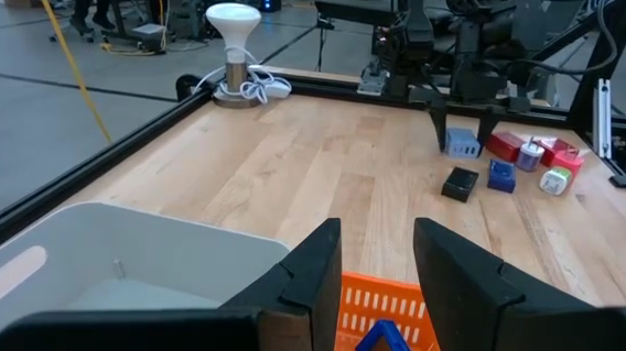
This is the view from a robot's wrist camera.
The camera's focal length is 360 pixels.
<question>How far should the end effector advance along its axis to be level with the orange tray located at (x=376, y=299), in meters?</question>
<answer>around 0.126 meters</answer>
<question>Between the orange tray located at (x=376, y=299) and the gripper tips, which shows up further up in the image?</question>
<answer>the gripper tips</answer>
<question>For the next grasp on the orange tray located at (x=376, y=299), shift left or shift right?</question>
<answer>right</answer>
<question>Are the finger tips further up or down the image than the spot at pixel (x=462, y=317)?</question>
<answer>up</answer>
